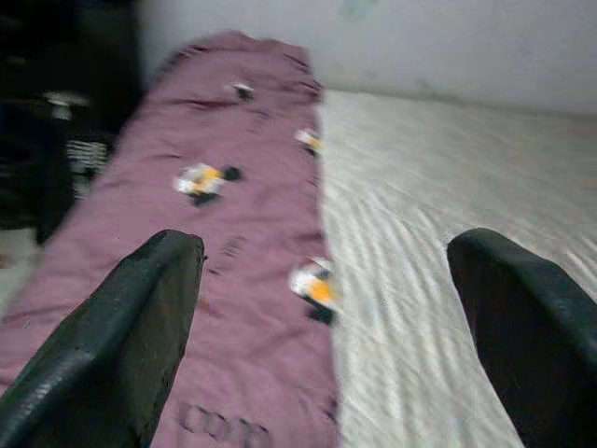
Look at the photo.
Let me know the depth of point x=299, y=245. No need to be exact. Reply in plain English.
Looks like 25 inches.

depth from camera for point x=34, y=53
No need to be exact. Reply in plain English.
Depth: 37 inches.

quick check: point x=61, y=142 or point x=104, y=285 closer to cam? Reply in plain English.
point x=104, y=285

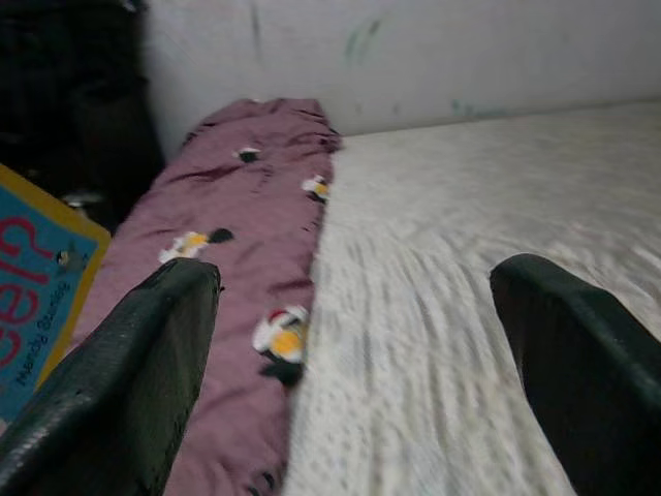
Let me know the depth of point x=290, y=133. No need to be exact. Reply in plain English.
Looks like 47 inches.

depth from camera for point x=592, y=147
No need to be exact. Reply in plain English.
Depth: 39 inches.

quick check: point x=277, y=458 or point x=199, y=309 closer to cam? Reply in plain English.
point x=199, y=309

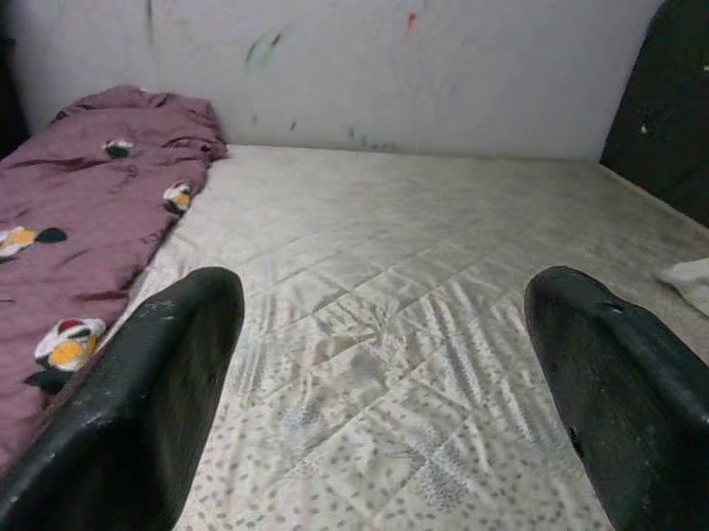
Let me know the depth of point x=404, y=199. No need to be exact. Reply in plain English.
Looks like 45 inches.

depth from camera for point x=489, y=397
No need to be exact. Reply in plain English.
Depth: 23 inches.

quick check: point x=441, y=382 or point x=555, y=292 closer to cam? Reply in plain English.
point x=555, y=292

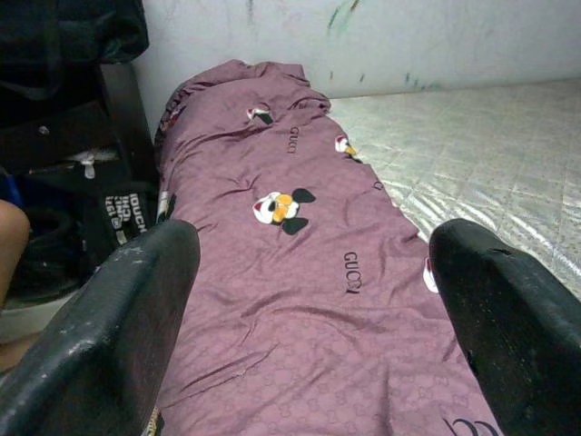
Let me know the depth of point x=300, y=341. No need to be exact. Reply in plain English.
Looks like 20 inches.

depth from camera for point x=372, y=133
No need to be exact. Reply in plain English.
Depth: 44 inches.

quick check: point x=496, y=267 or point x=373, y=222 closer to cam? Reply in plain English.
point x=496, y=267

